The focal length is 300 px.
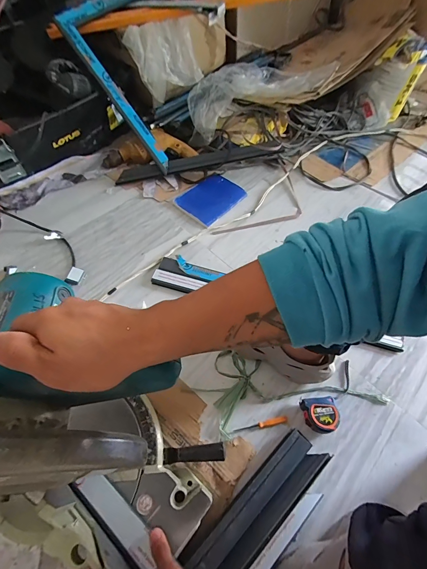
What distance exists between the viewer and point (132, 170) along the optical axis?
971 millimetres

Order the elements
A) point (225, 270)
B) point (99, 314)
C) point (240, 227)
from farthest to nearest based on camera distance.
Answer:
point (240, 227) > point (225, 270) > point (99, 314)

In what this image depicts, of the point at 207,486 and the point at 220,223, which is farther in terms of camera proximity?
the point at 220,223

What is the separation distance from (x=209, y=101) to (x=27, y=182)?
639 mm

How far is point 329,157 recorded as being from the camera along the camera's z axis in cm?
111.3

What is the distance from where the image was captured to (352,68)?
3.408 feet

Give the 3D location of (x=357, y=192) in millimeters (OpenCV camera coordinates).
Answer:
(500, -322, 1027)

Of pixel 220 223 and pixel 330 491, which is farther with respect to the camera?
pixel 220 223

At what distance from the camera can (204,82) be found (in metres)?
1.002

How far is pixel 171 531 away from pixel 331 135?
129.5cm

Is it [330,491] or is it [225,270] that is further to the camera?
[225,270]

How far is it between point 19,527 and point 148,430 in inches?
8.56

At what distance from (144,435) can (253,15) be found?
57.84 inches

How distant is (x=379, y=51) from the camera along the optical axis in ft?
3.609

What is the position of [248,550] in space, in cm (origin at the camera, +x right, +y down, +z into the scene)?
(5.8, 43.8, 48.6)

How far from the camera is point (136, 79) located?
3.245 feet

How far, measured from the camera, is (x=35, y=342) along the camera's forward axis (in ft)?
0.712

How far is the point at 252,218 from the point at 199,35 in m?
0.635

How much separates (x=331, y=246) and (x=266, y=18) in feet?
4.538

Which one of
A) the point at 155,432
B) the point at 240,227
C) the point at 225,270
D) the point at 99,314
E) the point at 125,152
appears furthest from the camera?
the point at 125,152

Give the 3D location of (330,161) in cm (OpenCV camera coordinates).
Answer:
(43.7, -46.3, 110.8)

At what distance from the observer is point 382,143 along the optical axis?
1195 millimetres

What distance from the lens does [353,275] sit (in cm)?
19.2
